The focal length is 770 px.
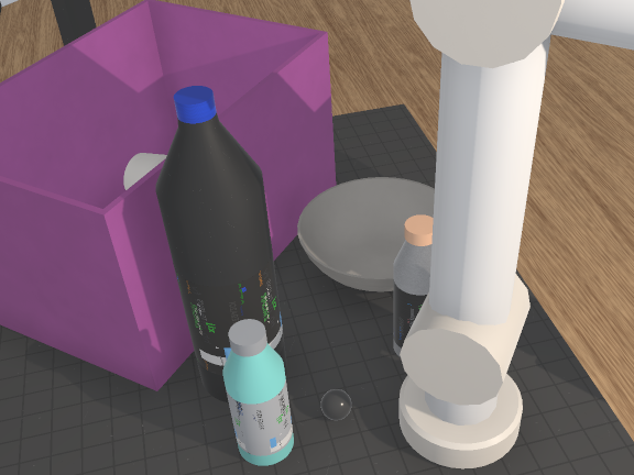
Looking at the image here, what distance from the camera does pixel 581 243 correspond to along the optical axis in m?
2.008

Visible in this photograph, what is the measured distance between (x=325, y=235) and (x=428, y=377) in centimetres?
32.1

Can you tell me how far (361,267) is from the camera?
89.3cm

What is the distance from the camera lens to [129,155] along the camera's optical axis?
103.3cm

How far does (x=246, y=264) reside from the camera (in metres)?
0.651

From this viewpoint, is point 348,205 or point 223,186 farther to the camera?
point 348,205

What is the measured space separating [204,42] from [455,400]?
57.5 cm

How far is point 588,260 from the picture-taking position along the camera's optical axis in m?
1.955

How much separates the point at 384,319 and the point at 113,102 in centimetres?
44.2

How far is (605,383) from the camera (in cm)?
163.9

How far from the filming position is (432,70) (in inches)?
110.85

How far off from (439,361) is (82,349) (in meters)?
0.388

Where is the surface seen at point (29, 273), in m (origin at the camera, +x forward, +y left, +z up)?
(0.757, 0.279, -0.035)

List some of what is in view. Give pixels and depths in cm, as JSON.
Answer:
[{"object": "bowl", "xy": [362, 229], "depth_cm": 94.0}, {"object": "bottle", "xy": [258, 395], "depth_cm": 63.3}, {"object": "ball", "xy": [336, 404], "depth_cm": 71.0}]

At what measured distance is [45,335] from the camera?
822 mm

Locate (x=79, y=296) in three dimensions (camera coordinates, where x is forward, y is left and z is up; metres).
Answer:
(0.734, 0.223, -0.056)
